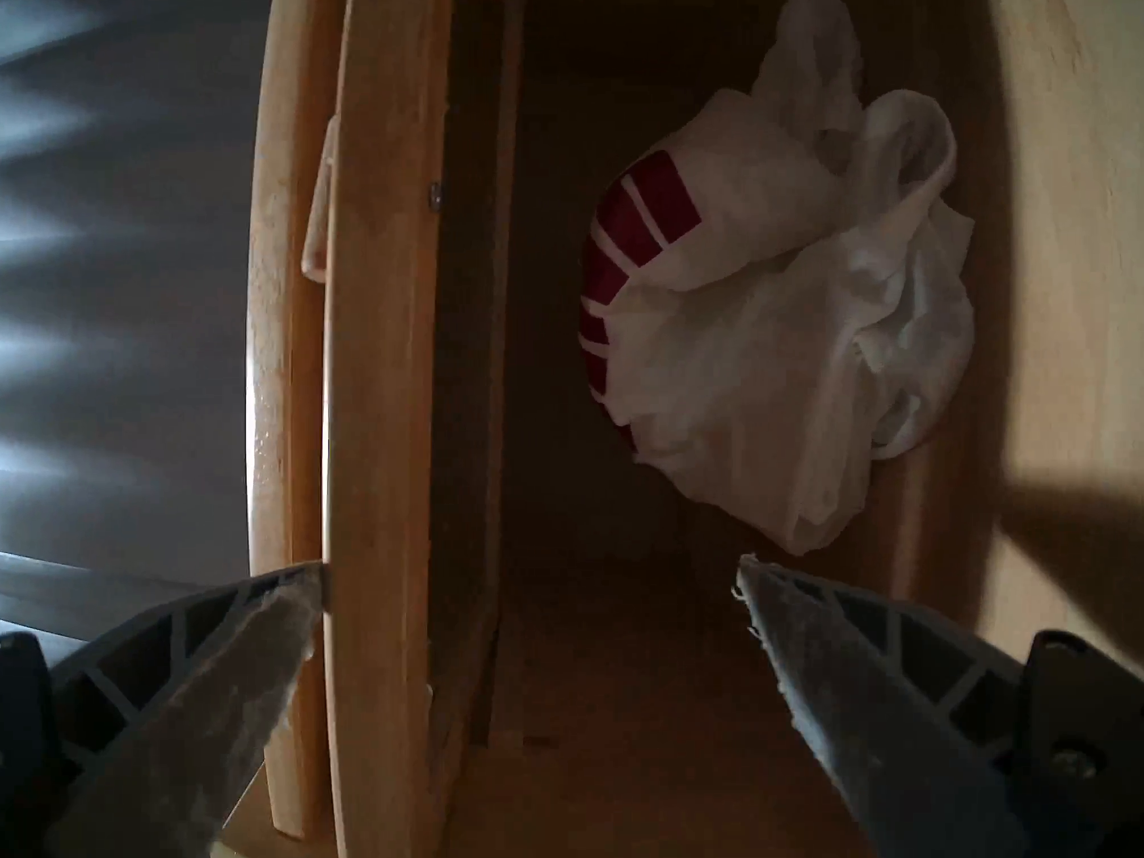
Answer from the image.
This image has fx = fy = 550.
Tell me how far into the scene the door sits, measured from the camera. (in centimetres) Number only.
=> 11.3
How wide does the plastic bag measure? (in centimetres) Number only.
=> 16.4
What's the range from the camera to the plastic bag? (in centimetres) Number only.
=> 19.5
